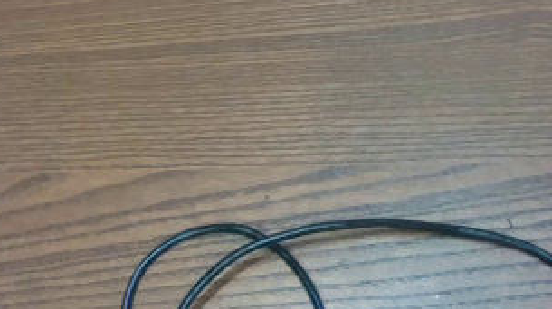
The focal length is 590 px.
1. Tell me the distance from the viewpoint to point (x=118, y=9).
41.5 cm
2. Tell me the distance from the viewpoint to point (x=304, y=275).
31.4 cm
3. Tell me the distance from the viewpoint to point (x=310, y=244).
32.3 cm
4. Tell me the distance from the viewpoint to point (x=319, y=230).
32.3 cm
5. Tell me the distance from the viewpoint to point (x=458, y=26).
36.6 cm
6. Tell me the distance from the viewpoint to point (x=391, y=109).
34.9 cm
